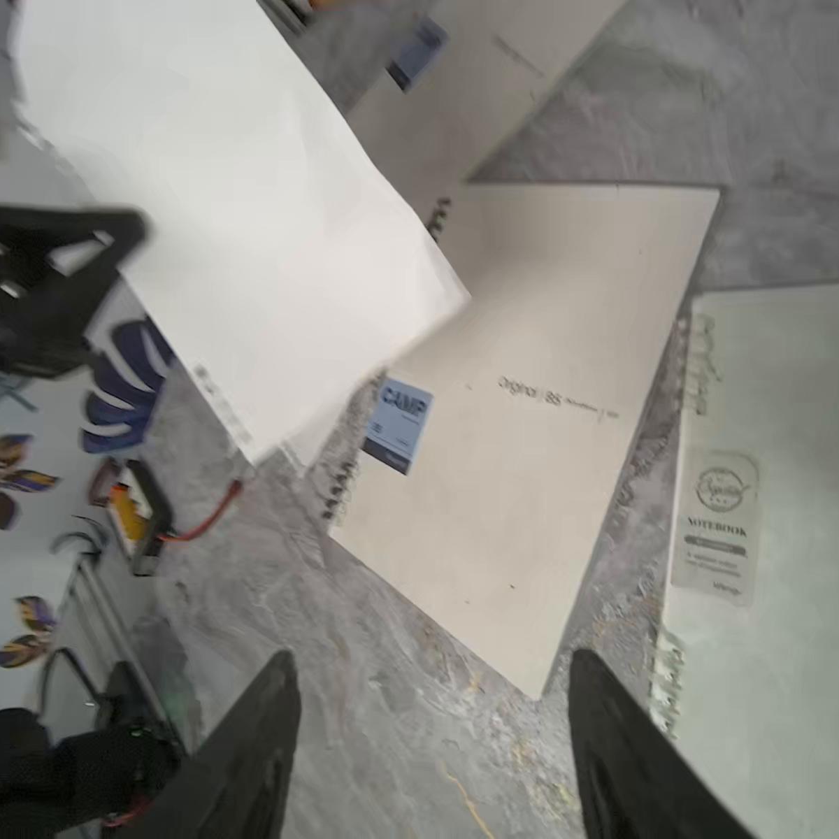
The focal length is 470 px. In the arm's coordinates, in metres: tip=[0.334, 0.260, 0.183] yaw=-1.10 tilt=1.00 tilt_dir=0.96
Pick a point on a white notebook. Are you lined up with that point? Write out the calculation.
White notebook: at (291, 277)
Going straight down, the gripper lands at: (653, 641)
Error right in the picture ≈ -0.112 m
Error up in the picture ≈ 0.156 m
Picture right, in the arm's axes = (cos(yaw), sin(yaw)) = (cos(-1.10), sin(-1.10)) = (0.454, -0.891)
Picture up, in the arm's axes = (-sin(yaw), cos(yaw)) = (0.891, 0.454)
Move = error right * picture right + error up * picture up = -0.112 * (0.454, -0.891) + 0.156 * (0.891, 0.454) = (0.088, 0.171) m
Goal = tip + move = (0.334, 0.260) + (0.088, 0.171) = (0.422, 0.431) m
Distance to move = sqrt(0.088^2 + 0.171^2) = 0.192 m
Lined up (within 0.02 m)? 0.192 >= 0.02, so no
